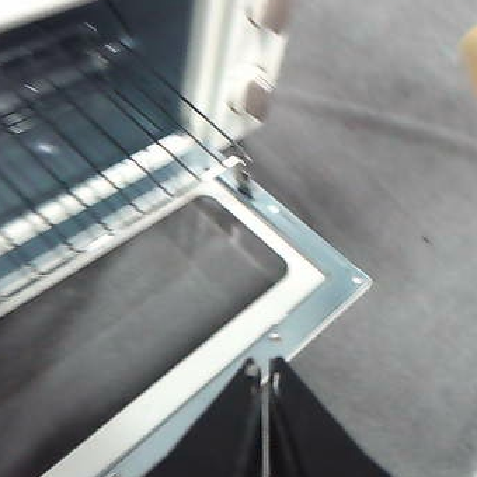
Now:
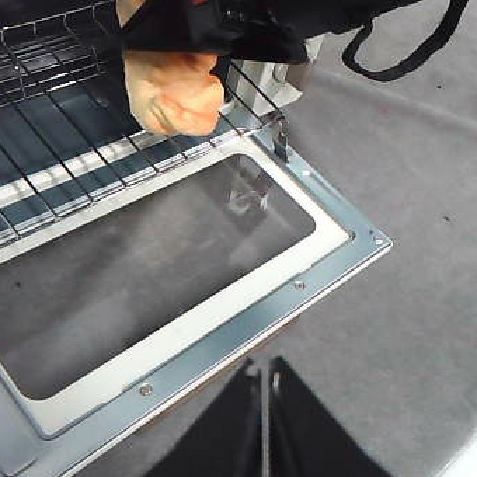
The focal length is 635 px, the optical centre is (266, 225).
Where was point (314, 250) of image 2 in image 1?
[289, 296]
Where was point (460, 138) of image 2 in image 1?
[433, 150]
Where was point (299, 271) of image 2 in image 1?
[275, 322]
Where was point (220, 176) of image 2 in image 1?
[184, 220]
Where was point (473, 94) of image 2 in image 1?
[443, 101]
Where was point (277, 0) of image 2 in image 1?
moved
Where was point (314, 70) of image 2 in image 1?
[275, 90]
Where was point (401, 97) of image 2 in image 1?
[368, 110]
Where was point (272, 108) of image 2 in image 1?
[229, 143]
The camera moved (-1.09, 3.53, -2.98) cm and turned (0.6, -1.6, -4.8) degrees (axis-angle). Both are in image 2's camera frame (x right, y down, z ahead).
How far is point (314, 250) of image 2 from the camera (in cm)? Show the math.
Same point in image 1: (289, 296)
Lens distortion: small
With the camera's turn undone = (289, 296) rotated by (-0.6, 1.6, 4.8) degrees = (300, 305)
Shift in y = 305 - 250 = 55 px
Pixels from centre = 305 - 225 = 80 px
Depth = (focal length · move down - pixels from centre · move ahead) / shift = (635 · 3.53 - 80 · (-2.98)) / 55 = (2241.55 - (-238.4)) / 55 = 2479.95 / 55 = 45.1 cm
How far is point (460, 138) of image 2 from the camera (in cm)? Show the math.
Same point in image 1: (433, 150)
Lens distortion: small
With the camera's turn undone = (433, 150) rotated by (-0.6, 1.6, 4.8) degrees = (457, 171)
Shift in y = 171 - 138 = 33 px
Pixels from centre = 171 - 225 = -54 px
Depth = (focal length · move down - pixels from centre · move ahead) / shift = (635 · 3.53 - (-54) · (-2.98)) / 33 = (2241.55 - 160.92) / 33 = 2080.63 / 33 = 63.0 cm
